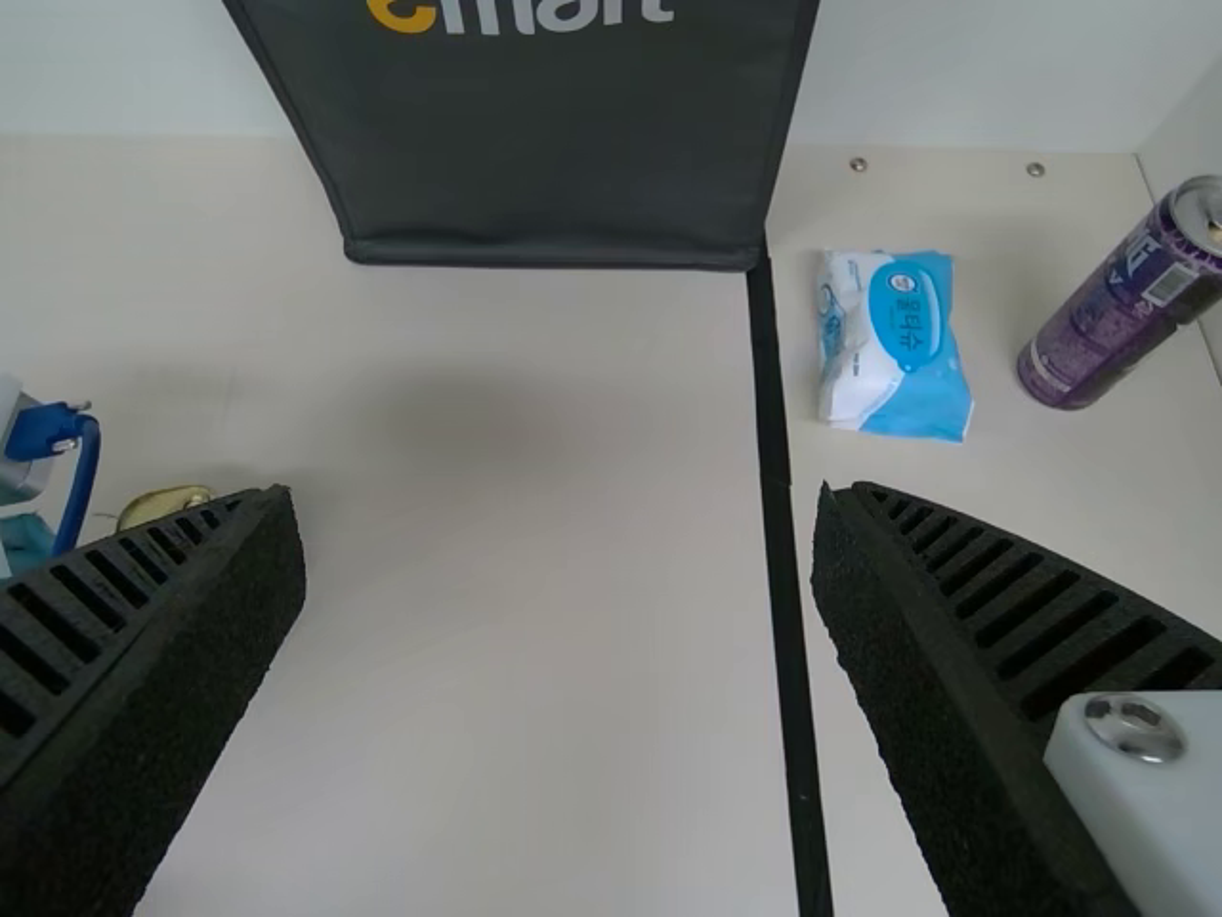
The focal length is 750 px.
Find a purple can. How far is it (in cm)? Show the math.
Position in the image: (1129, 304)
Edge pixels: (1101, 264), (1174, 332)
Size in the image = sqrt((1174 - 1101)^2 + (332 - 264)^2) = 100 px
Actual size ≈ 5.3 cm
Depth = focal length * actual size / size in the image = 750 * 5.3 / 100 = 39.8 cm
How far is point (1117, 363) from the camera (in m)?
0.442
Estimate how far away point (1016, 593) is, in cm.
8.3
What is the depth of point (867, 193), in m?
0.578
